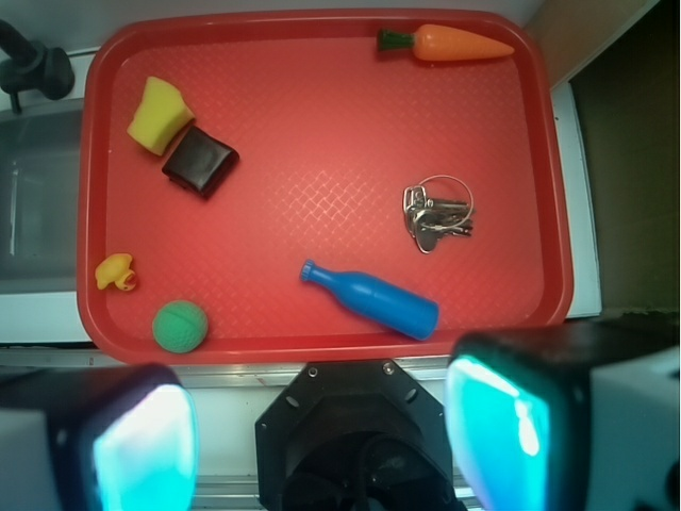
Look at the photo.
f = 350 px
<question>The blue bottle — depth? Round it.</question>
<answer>27 centimeters</answer>
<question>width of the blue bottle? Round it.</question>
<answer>3 centimeters</answer>
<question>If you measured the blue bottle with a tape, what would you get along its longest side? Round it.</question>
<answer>11 centimeters</answer>
